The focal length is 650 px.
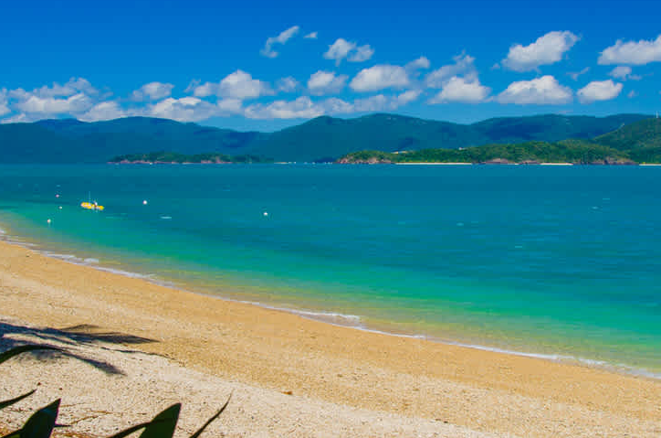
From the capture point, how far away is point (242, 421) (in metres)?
6.43

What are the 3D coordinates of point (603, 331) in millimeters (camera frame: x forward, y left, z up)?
(15885, -6732, -2758)

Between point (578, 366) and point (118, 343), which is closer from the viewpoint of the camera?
point (118, 343)

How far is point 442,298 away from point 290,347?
8247 millimetres

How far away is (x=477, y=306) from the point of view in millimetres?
18482

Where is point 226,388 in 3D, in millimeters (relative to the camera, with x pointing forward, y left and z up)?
(7938, 1250, -2043)

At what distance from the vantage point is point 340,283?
21.9 metres

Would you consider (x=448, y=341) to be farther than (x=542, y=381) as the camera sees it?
Yes

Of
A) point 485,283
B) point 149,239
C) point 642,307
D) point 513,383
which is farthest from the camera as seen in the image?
point 149,239

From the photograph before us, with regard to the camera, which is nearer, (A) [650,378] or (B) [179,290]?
(A) [650,378]

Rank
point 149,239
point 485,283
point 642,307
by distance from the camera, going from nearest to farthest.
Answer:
point 642,307 < point 485,283 < point 149,239

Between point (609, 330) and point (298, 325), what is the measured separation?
7722 mm

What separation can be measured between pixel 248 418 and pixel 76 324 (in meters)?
6.84

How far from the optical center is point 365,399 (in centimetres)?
911

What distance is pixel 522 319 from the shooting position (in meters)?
16.9

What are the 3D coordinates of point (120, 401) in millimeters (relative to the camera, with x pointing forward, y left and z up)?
(6763, 2150, -1875)

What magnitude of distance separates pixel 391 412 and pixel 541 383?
12.3 feet

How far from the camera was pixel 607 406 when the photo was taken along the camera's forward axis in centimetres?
975

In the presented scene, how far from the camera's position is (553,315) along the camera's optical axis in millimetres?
17460

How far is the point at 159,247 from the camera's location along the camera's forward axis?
30.4 m

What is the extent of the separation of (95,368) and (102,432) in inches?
91.5

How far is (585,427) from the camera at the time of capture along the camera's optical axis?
27.4 feet

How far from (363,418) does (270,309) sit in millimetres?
10183
